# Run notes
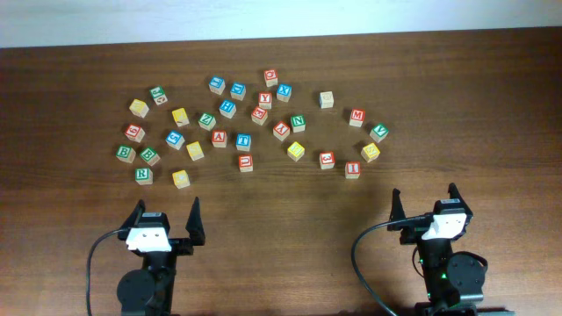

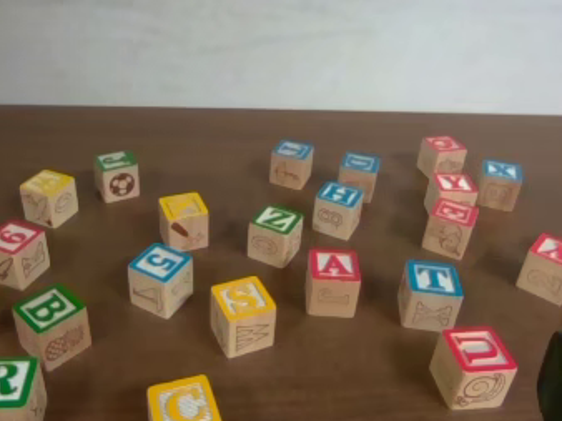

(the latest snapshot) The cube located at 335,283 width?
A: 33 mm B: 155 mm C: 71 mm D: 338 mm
A

